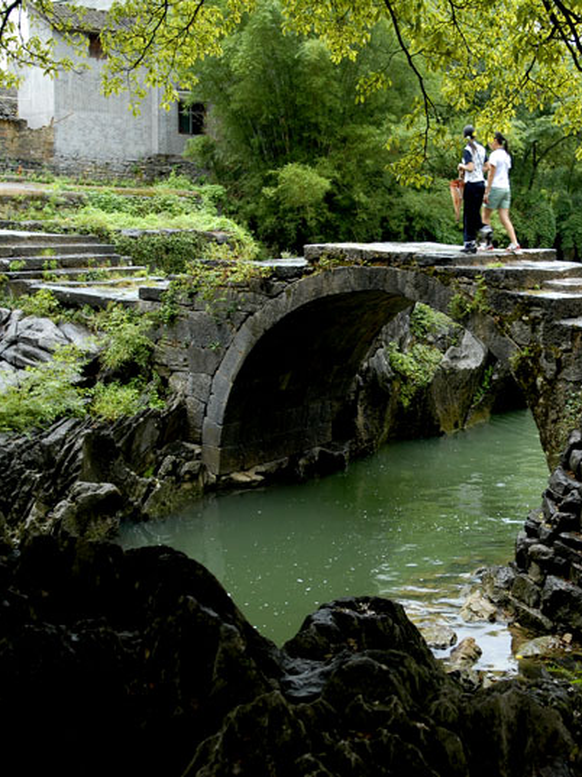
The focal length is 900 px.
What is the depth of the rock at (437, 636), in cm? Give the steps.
Edge pixels: (421, 635), (457, 635)
Actual size ≈ 27.0 cm
Apparent size = 457 - 421 = 36 px
Distance = focal length * actual size / apparent size = 900 * 27.0 / 36 = 675.0 cm
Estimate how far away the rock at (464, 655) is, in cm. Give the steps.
Edge pixels: (449, 654), (482, 654)
Actual size ≈ 22.8 cm
Apparent size = 482 - 449 = 33 px
Distance = focal length * actual size / apparent size = 900 * 22.8 / 33 = 621.8 cm
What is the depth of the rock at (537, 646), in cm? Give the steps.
Edge pixels: (515, 651), (565, 645)
Actual size ≈ 35.7 cm
Apparent size = sqrt((565 - 515)^2 + (651 - 645)^2) = 50 px
Distance = focal length * actual size / apparent size = 900 * 35.7 / 50 = 642.6 cm
